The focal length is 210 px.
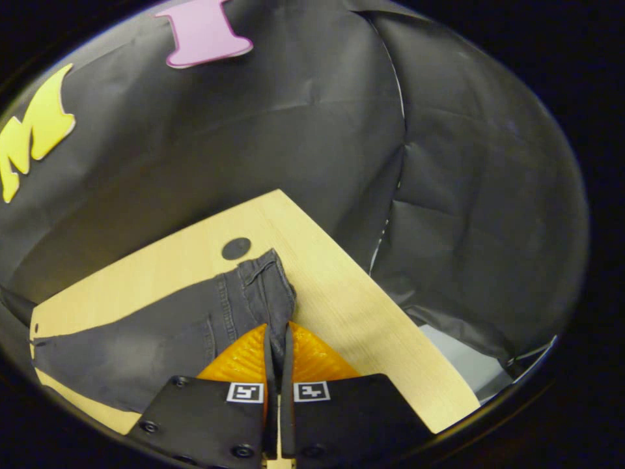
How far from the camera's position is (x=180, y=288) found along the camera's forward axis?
0.866 feet

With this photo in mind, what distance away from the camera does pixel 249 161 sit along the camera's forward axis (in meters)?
0.411

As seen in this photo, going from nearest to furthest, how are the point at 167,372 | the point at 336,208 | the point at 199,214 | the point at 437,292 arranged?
the point at 167,372
the point at 199,214
the point at 336,208
the point at 437,292

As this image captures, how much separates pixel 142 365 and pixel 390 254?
2.909 feet

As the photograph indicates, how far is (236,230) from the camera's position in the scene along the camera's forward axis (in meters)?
0.379

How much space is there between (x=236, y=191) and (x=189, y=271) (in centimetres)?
23.4

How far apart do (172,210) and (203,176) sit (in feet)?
0.352

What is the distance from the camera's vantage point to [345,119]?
0.451m

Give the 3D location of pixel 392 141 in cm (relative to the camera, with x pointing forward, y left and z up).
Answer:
(54.2, -25.5, 31.6)

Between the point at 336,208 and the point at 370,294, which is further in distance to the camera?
the point at 336,208

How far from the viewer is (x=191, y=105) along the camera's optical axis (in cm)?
26.4

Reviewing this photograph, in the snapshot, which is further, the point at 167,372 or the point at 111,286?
the point at 111,286

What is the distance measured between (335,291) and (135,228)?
428 mm

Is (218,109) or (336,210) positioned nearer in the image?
(218,109)

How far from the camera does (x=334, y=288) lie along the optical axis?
0.836 ft

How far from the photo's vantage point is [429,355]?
16.6cm

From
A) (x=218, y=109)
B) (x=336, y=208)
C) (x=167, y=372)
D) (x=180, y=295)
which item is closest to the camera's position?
(x=167, y=372)

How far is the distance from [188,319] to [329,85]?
0.593m

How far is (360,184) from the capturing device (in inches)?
22.94

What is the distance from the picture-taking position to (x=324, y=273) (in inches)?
10.86

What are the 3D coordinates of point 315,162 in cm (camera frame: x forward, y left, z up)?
(49.1, -1.3, 20.1)

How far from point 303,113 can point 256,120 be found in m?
0.112

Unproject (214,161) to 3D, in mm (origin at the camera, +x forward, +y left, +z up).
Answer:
(367, 192, 171)
